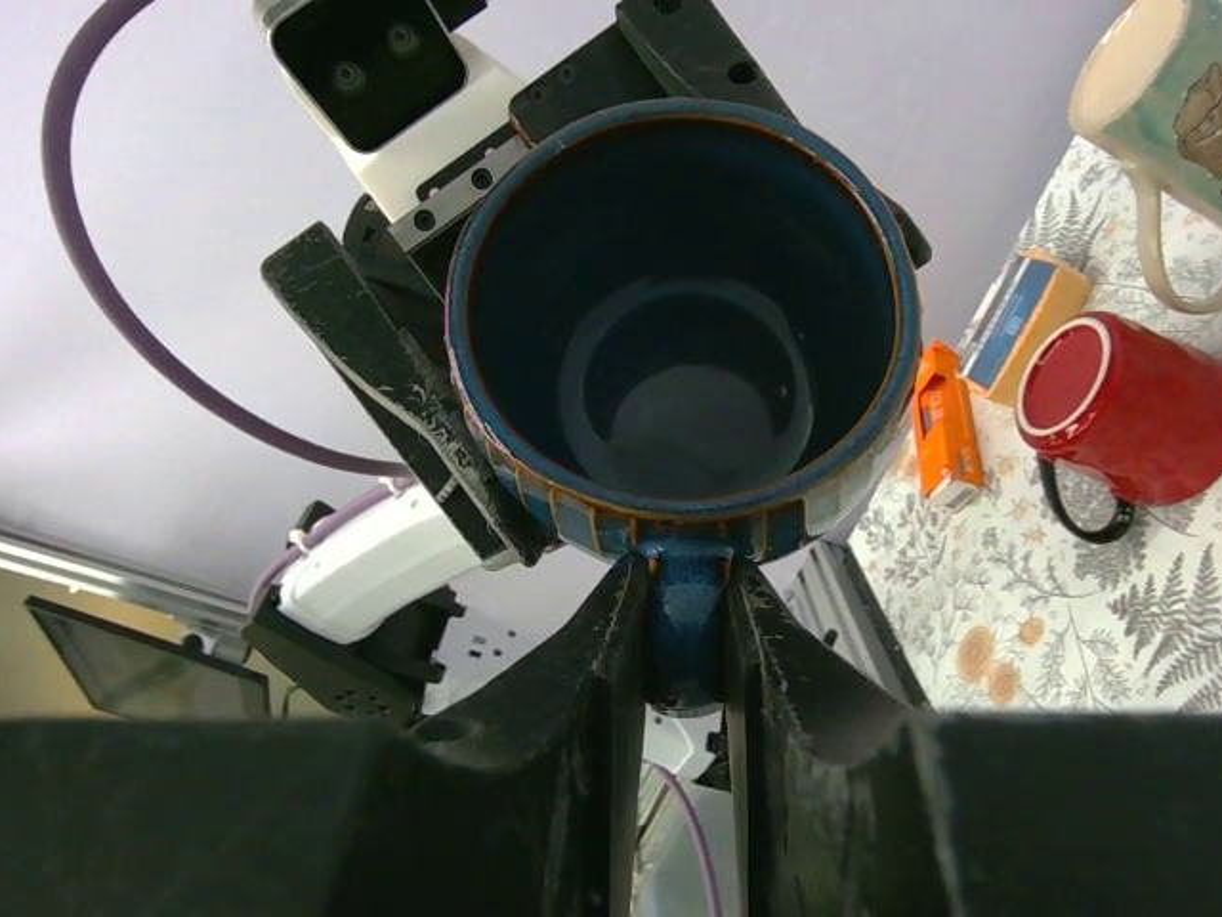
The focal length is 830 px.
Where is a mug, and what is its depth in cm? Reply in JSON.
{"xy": [686, 306], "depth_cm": 18.0}
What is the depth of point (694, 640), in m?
0.130
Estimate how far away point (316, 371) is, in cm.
78.7
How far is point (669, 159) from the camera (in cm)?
16.1
